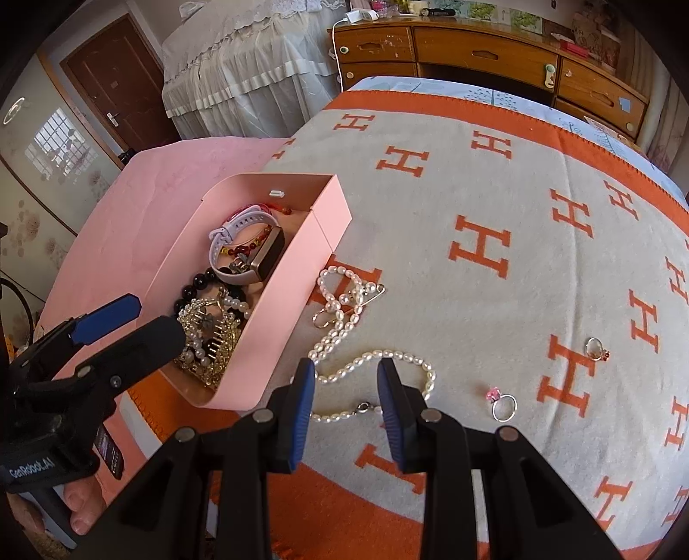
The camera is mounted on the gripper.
the blanket seen at 495,181 distance to camera: 197 millimetres
depth at the pink box seen at 275,328: 164 millimetres
closer to viewer the spot at 392,340 vs the spot at 230,266: the spot at 392,340
the spot at 159,145 distance from lens: 2014 millimetres
range to the spot at 134,243: 574 millimetres
farther from camera (the spot at 393,433 vs the spot at 382,372): the spot at 382,372
distance from the spot at 134,243 to the spot at 393,433: 827 millimetres
